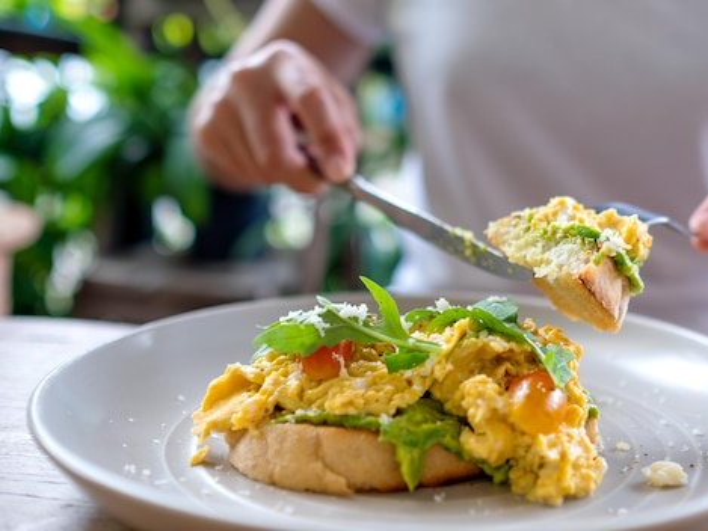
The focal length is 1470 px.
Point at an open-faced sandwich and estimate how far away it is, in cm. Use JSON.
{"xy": [406, 403], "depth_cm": 48.8}
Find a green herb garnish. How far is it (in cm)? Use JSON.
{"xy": [346, 328], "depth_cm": 50.8}
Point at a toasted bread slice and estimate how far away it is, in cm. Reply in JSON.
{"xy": [335, 460], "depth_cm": 47.6}
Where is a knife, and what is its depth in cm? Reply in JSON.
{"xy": [437, 231], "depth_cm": 60.2}
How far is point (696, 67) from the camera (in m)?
0.776
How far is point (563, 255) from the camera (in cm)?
53.7
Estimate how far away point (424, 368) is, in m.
0.498
